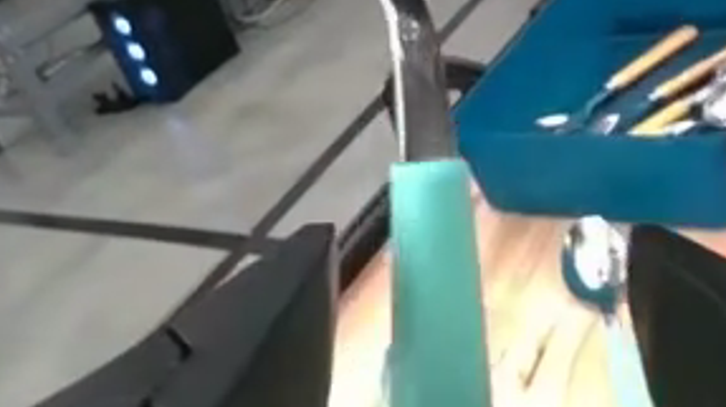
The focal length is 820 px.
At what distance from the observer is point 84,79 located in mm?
3491

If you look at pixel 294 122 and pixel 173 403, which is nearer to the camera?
pixel 173 403

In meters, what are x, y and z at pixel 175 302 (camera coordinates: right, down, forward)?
(-0.485, 0.251, 2.199)

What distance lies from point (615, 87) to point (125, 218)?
2.324m

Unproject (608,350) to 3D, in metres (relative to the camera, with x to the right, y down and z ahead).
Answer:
(0.121, 0.072, 0.406)

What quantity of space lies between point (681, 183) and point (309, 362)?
0.389 meters

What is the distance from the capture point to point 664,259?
0.306 ft

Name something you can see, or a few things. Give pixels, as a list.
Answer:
- teal-handled spoon (438, 365)

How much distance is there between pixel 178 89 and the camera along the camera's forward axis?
341.6 centimetres

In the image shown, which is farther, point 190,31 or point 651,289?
point 190,31

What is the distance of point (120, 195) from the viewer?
2.872 meters

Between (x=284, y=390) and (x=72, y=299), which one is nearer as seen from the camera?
(x=284, y=390)

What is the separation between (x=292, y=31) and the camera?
3621 millimetres

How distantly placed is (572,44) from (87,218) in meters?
2.439

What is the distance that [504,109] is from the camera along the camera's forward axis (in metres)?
0.559

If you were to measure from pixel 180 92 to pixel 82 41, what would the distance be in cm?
51.6

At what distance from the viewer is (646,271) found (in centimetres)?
9.8

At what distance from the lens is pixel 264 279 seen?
0.291 ft
